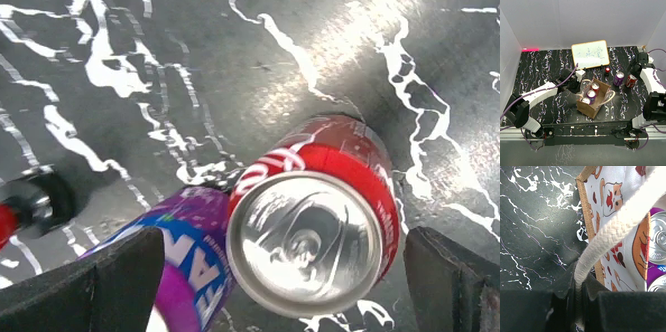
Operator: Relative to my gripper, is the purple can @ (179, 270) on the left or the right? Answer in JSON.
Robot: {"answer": "left"}
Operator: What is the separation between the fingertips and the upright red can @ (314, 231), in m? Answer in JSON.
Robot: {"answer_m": 0.010}
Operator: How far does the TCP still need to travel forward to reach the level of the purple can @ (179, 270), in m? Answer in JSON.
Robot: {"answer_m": 0.008}
